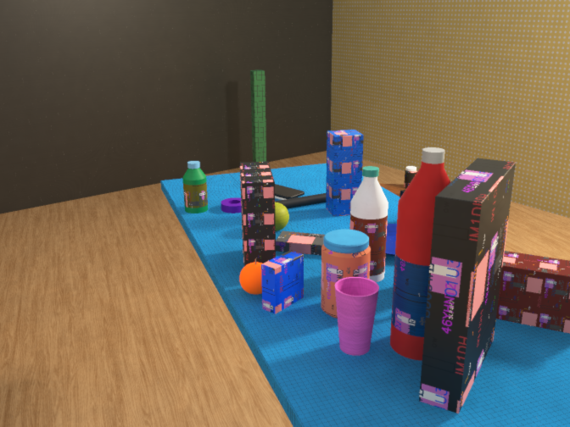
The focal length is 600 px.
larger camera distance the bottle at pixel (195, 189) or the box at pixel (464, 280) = the bottle
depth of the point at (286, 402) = 0.81 metres
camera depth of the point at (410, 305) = 0.87 metres
